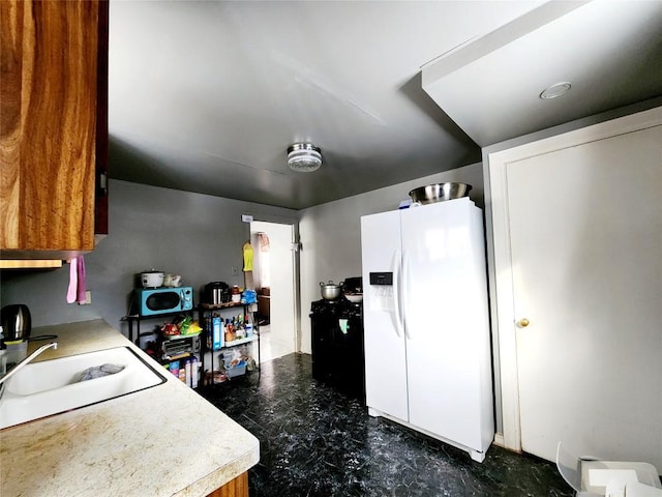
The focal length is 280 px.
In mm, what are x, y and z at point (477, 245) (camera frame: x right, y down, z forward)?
(1043, -18, 1983)

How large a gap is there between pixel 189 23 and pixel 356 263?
9.49ft

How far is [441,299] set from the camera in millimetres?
2014

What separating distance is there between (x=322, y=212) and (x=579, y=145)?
2885 millimetres

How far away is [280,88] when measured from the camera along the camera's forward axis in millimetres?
1437

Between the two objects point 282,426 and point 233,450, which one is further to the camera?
point 282,426

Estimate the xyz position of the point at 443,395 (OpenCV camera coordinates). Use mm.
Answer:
(805, 1050, 1996)

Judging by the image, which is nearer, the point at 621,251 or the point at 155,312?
the point at 621,251

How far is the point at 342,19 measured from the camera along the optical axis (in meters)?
1.05

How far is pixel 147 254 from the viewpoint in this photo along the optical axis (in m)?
2.99

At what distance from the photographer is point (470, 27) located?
3.60ft

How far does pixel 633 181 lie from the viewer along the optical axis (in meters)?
1.55

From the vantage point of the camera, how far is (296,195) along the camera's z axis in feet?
11.7

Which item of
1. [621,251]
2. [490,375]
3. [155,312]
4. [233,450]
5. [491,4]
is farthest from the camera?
[155,312]

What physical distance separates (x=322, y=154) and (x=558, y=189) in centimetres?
166

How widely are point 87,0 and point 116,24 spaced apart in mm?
847

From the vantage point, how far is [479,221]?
6.82ft

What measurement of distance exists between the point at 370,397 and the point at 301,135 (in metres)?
2.22

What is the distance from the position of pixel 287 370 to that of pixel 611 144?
3629mm

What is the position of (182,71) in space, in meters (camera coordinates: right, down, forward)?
(-0.70, -0.83, 1.31)

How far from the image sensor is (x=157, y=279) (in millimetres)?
2799

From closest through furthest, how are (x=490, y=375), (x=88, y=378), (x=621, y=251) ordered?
1. (x=88, y=378)
2. (x=621, y=251)
3. (x=490, y=375)

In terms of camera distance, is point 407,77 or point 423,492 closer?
point 407,77
